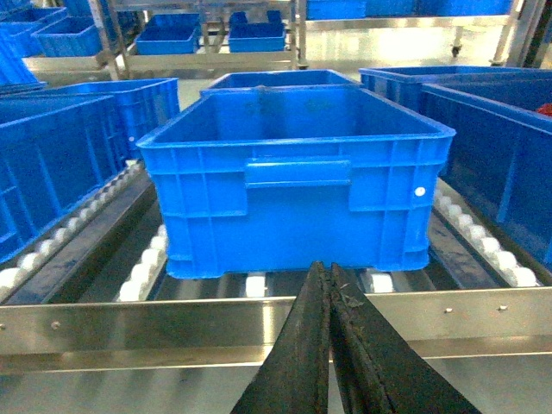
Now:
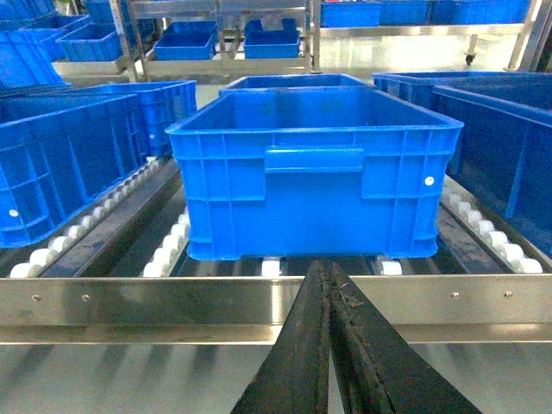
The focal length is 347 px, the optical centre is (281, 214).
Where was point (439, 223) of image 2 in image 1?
[430, 232]
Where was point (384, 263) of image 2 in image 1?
[374, 276]
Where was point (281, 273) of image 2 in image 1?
[266, 292]
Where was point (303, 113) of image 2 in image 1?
[288, 113]
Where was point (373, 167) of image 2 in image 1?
[362, 179]
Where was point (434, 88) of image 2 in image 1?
[422, 86]
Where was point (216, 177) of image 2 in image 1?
[194, 192]
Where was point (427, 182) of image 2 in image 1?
[418, 193]
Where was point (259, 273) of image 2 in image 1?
[243, 293]
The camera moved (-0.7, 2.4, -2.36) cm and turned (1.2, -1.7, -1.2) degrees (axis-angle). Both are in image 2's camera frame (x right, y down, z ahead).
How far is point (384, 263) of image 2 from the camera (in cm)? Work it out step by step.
Match in image 1: (374, 276)
Lens distortion: small
Without the rotation = (374, 276) rotated by (-1.2, 1.7, 1.2) degrees = (384, 286)
Parallax in y = 286 - 263 = 23 px
Pixels from centre = 286 - 214 = 72 px
Depth = (focal length · move down - pixels from centre · move ahead) / parallax = (347 · 2.4 - 72 · (-2.36)) / 23 = (832.8 - (-169.92)) / 23 = 1002.72 / 23 = 43.6 cm
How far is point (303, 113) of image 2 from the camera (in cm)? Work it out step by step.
Match in image 1: (288, 113)
Lens distortion: small
Without the rotation = (288, 113) rotated by (-1.2, 1.7, 1.2) degrees = (300, 121)
Parallax in y = 121 - 113 = 8 px, too small to triangulate
Depth by eye ≈ 76.4 cm
